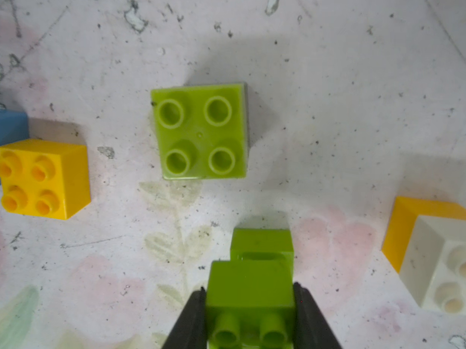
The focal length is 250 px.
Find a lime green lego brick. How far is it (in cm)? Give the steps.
Location: (200, 115)
Edge pixels: (198, 86), (203, 178)
Apparent span = √((203 − 198)² + (178 − 86)²) = 92 px
Real span ≈ 3.1 cm
Distance = focal length × real span / apparent span = 250 × 3.1 / 92 = 8.4 cm
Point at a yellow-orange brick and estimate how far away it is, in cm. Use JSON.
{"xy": [42, 168], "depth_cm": 11.7}
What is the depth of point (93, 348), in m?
0.17
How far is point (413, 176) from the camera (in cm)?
13.0
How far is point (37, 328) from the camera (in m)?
0.17
